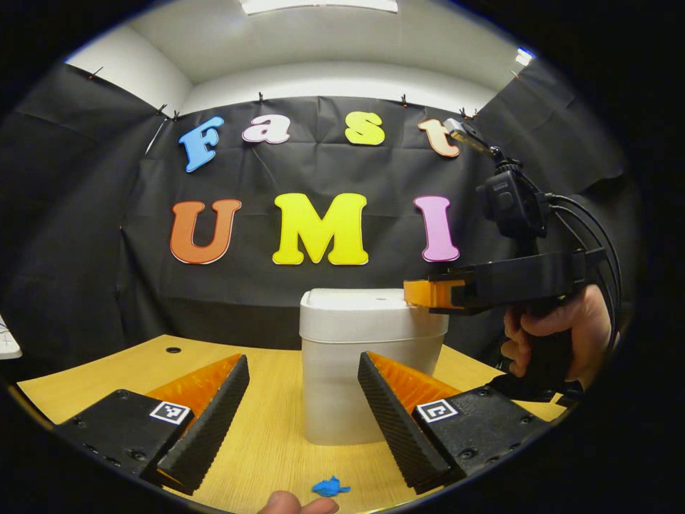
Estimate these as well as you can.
How far away does the white desktop bin at <339, 381> sit from the point where this was shot?
A) 111 millimetres
B) 224 millimetres
C) 55 millimetres
D) 453 millimetres
B
From where the camera is, is the spot at <392, 417> the more distant one compared to the spot at <417, 308>?
A) No
B) Yes
A
How far back from the lens is the spot at <262, 152>?
A) 429 millimetres
B) 826 millimetres
B
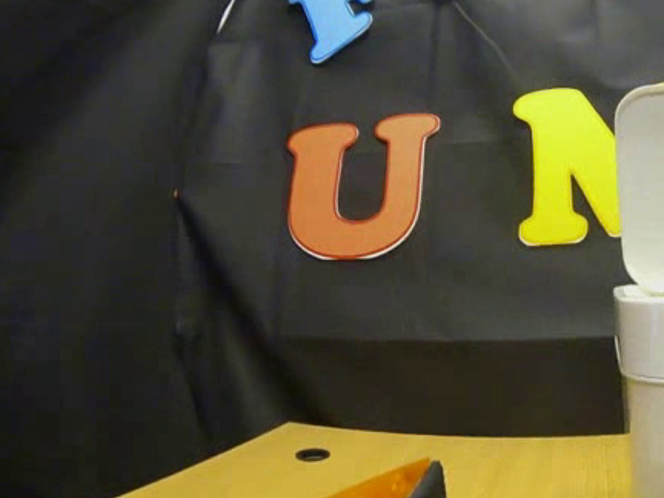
How far away does the spot at <366, 82> sit from the point where this was shot?
A) 917 millimetres
B) 1646 millimetres
A
From where the camera is, is the spot at <481, 386> the more distant one compared to the spot at <369, 152>?
A) No
B) Yes
A
How far back from the lens is the spot at <165, 140>?
A) 1636 millimetres
B) 979 millimetres
C) 351 millimetres
D) 586 millimetres
B
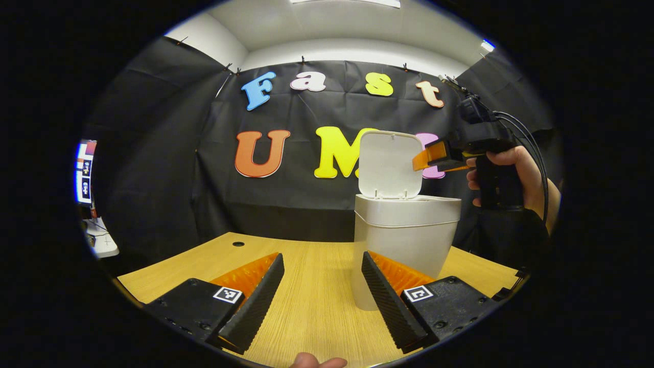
How far away does the wooden table at <306, 306> sit from the point where this was shot?
A) 257 millimetres
B) 544 millimetres
A
From where the camera is, is the spot at <303, 162> the more distant one compared to the spot at <376, 229>?
A) No
B) Yes
B
How far back from the lens is the spot at <326, 200>?
A) 1457 millimetres
B) 760 millimetres
B
